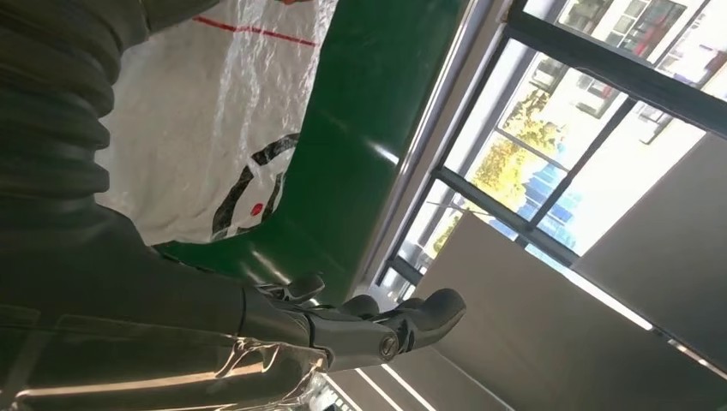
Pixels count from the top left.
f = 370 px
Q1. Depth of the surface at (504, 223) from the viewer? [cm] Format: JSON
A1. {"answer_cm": 277.0}

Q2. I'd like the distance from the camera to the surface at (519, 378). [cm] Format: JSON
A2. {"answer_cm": 252.6}

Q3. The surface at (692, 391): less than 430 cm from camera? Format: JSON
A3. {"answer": true}

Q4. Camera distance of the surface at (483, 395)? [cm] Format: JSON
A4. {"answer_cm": 268.2}

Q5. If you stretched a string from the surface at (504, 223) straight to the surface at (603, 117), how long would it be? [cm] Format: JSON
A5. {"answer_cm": 94.6}

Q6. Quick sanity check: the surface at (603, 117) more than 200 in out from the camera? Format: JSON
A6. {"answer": false}

